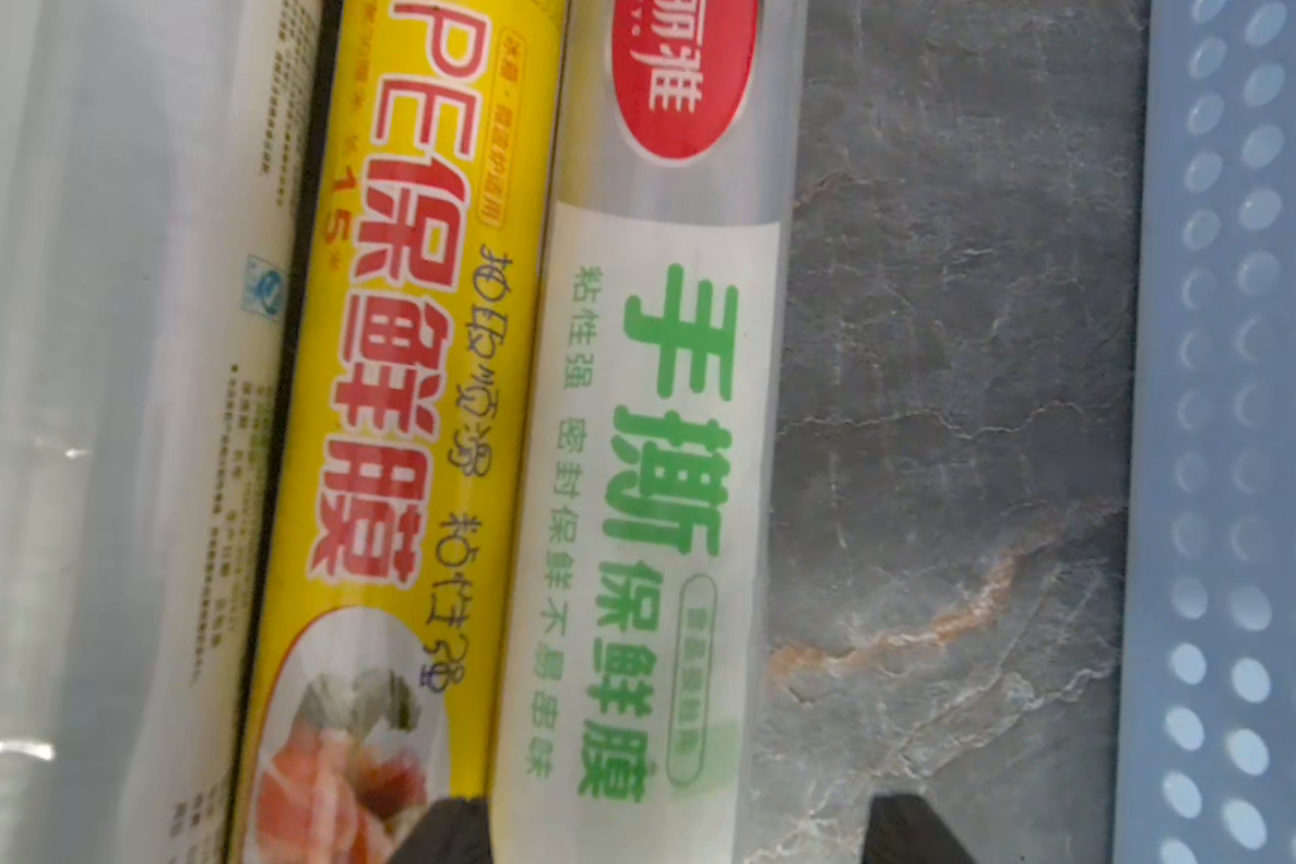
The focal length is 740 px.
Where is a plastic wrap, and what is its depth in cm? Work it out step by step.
Pixel: (638, 589)
Edge pixels: (531, 419), (771, 442)
Apparent span = √((771 − 531)² + (442 − 419)²) = 241 px
True span ≈ 4.2 cm
Distance = focal length × true span / apparent span = 740 × 4.2 / 241 = 12.9 cm
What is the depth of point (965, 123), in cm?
19.8
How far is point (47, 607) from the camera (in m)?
0.103
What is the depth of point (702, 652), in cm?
12.1
